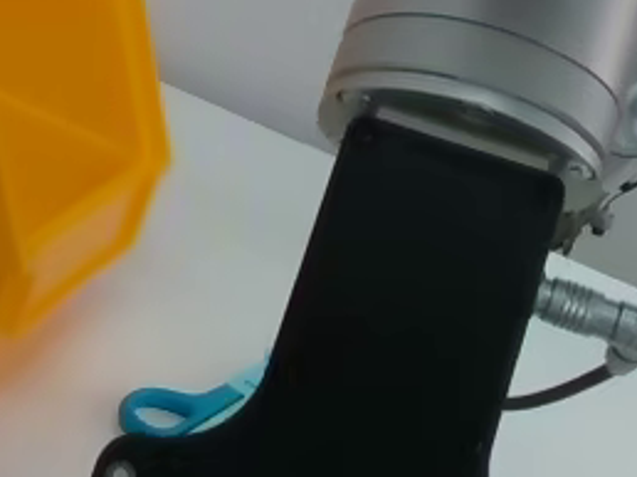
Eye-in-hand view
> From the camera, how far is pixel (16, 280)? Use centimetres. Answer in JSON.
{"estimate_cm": 44.2}
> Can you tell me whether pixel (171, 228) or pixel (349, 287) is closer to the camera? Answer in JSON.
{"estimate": "pixel (349, 287)"}
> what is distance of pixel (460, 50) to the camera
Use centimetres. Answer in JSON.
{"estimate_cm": 22.3}
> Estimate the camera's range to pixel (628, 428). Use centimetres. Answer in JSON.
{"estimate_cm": 65.5}
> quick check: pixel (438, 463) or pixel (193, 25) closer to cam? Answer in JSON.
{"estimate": "pixel (438, 463)"}
